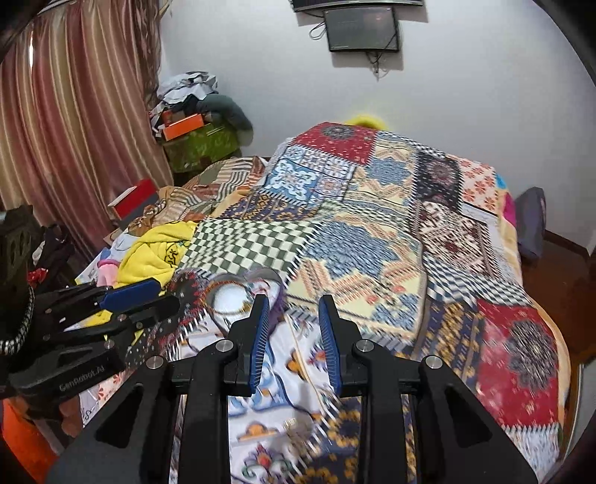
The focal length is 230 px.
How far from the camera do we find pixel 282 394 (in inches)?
8.05

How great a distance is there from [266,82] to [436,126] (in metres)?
1.13

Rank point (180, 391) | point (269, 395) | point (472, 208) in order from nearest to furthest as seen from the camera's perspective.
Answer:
1. point (180, 391)
2. point (269, 395)
3. point (472, 208)

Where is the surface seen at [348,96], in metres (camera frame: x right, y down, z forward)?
(0.346, -0.902, 1.139)

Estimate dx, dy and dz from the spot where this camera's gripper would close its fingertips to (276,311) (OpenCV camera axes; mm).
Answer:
(-17, 40, 132)

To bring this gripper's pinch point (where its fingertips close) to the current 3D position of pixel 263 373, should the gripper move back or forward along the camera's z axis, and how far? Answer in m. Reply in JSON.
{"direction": "forward", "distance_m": 0.091}

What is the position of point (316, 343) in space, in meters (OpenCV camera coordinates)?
(0.029, 0.109, 0.243)

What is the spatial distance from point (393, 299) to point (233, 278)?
203 mm

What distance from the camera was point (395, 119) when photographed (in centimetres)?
110.6

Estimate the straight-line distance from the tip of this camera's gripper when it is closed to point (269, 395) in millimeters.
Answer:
143

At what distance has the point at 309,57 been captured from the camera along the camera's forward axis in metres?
1.04

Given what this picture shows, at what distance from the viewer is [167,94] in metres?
1.22

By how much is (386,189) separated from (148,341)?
0.64 meters

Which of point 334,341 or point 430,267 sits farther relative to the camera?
point 430,267

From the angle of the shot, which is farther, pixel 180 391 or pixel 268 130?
pixel 268 130

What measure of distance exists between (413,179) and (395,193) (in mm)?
77

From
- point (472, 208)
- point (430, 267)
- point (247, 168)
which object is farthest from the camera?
point (247, 168)

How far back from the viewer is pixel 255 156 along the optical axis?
1.02 meters

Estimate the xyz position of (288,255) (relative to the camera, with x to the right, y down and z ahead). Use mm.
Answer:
(-2, 13, 320)

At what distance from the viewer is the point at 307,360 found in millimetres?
234

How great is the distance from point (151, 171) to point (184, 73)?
2.707 ft

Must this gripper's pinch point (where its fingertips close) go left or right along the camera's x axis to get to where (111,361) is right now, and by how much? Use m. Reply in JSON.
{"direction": "left", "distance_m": 0.096}

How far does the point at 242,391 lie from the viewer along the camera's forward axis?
0.06 m

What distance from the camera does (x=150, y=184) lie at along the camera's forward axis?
1.08 metres

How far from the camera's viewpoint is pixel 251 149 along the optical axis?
5.787 ft

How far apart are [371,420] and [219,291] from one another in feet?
0.87

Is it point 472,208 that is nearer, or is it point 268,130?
point 472,208
